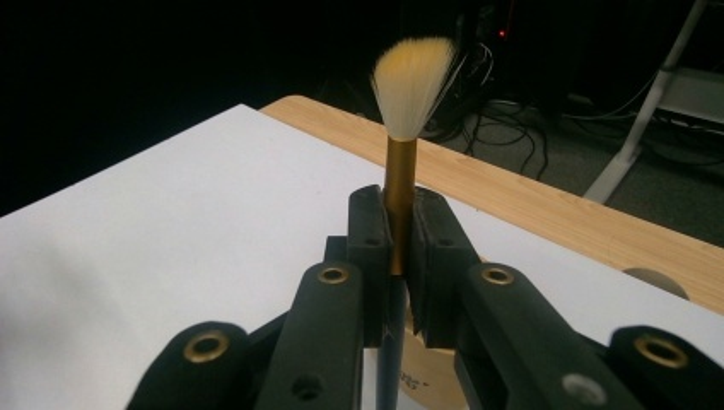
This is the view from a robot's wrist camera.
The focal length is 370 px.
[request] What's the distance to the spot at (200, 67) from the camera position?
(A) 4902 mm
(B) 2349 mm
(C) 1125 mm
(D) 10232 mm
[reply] C
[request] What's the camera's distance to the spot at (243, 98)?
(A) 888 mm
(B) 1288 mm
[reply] B
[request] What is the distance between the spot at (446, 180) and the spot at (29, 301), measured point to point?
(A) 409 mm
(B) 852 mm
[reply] A
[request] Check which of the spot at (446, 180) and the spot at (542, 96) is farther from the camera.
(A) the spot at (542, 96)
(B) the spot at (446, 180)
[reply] A
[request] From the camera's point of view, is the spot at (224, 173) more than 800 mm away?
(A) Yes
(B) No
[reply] B
